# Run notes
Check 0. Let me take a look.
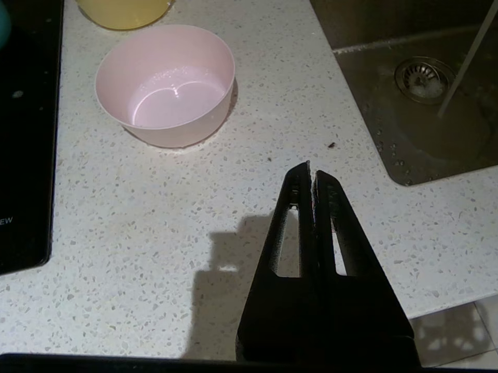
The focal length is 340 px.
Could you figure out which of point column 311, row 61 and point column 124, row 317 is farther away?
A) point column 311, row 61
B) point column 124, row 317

A

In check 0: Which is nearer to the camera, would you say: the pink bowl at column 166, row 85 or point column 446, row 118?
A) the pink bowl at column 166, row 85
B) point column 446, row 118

A

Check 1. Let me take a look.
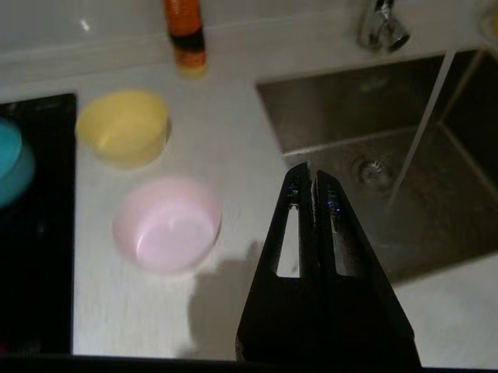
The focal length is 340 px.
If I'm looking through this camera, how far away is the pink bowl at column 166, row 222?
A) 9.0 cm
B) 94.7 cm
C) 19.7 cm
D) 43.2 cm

D

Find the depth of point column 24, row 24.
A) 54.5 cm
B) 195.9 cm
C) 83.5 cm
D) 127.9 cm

A

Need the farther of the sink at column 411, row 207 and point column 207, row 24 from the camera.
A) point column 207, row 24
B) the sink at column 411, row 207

B

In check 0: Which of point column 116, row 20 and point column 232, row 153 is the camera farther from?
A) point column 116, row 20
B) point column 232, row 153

A

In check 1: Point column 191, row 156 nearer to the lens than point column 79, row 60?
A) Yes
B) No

A

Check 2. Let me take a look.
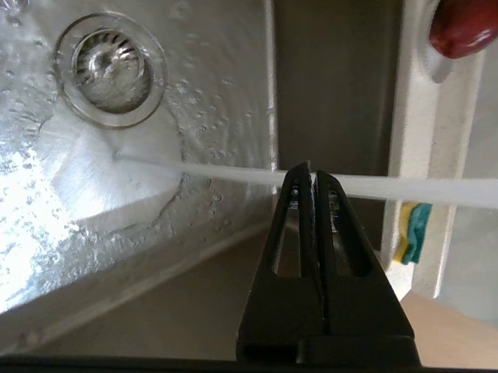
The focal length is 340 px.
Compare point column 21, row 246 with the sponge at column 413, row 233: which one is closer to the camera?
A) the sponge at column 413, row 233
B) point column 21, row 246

B

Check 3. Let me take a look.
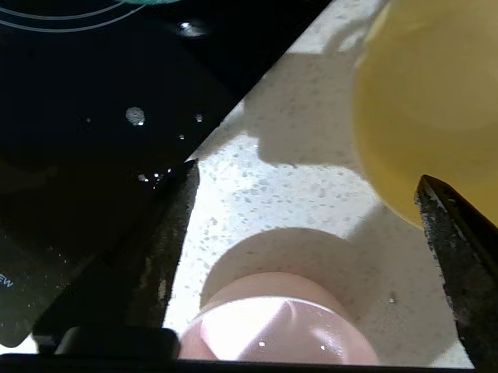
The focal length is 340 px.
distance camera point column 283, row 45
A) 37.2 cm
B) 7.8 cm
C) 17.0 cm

C

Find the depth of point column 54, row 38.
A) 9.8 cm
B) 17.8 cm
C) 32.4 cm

B

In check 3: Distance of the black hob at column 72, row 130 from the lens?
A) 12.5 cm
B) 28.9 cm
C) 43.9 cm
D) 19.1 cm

D

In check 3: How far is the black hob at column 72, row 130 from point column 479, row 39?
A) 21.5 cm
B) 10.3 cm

A

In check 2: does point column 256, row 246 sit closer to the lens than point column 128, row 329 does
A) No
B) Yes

A

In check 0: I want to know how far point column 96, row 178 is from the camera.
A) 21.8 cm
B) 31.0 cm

B

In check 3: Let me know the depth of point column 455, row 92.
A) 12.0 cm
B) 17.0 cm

B

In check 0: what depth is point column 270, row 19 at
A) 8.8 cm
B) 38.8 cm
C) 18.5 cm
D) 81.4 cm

B

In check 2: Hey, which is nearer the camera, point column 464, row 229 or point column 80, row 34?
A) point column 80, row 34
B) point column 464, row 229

A

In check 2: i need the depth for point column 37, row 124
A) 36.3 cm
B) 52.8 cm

A

